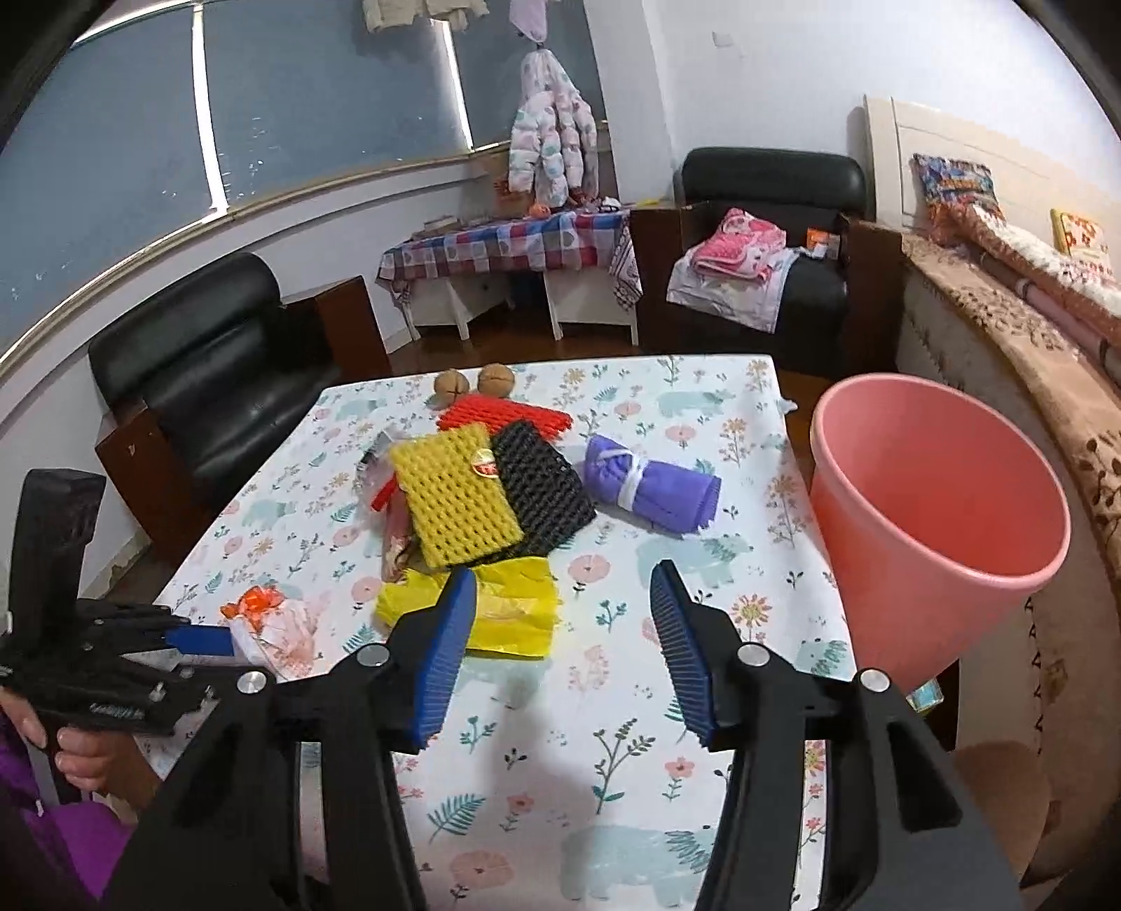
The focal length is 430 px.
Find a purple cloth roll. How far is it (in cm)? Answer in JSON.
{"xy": [679, 497], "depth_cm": 24.2}
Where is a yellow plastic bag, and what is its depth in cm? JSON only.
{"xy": [516, 612], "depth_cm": 19.6}
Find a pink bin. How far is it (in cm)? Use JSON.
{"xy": [889, 501], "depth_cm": 32.4}
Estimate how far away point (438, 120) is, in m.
1.861
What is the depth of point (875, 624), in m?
0.199
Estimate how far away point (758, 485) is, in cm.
26.9
